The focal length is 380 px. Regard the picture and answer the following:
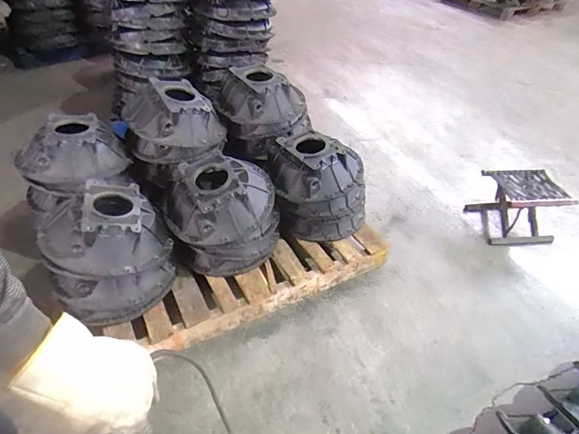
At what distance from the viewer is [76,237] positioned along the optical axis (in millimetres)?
1078

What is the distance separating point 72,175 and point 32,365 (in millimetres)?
1026

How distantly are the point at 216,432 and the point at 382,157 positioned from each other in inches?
64.27

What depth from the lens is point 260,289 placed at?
132.4cm

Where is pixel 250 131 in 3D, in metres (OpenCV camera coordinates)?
(-0.164, -0.355, 1.592)

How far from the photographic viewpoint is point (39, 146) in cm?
126.4

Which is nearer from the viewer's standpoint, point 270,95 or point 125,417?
point 125,417

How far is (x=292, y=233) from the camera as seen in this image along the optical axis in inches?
59.93

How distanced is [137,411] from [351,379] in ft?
2.895

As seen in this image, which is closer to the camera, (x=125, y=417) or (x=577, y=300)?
(x=125, y=417)

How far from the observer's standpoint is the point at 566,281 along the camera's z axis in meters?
1.483

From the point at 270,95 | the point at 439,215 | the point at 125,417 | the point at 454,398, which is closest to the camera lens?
the point at 125,417

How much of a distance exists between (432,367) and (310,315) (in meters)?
0.430

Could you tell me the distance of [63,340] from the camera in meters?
0.451

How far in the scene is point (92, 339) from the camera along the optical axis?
47.5 centimetres

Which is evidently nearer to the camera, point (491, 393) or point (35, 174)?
point (491, 393)

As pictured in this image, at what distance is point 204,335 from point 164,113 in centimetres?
79.0

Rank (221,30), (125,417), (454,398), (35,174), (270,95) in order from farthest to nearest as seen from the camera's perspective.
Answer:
(221,30), (270,95), (35,174), (454,398), (125,417)

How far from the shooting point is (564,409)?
883 mm

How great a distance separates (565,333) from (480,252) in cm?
41.2

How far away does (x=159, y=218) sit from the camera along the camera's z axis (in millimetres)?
1330

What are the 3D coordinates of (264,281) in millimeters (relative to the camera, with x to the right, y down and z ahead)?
(-88, 227, 1345)

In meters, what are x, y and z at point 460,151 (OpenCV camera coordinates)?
(0.962, -0.372, 2.159)
